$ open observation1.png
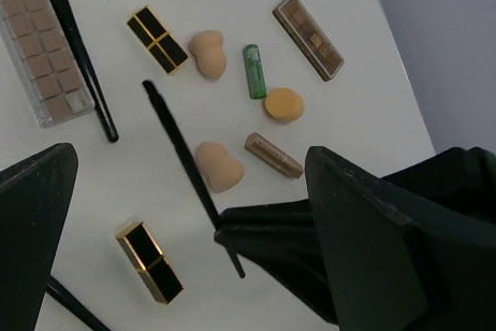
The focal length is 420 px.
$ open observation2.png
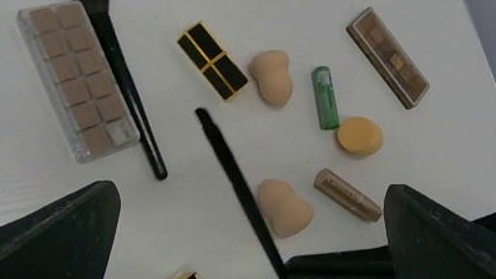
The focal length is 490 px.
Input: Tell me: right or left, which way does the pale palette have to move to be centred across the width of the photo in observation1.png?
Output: right
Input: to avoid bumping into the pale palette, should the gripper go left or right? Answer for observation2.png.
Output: right
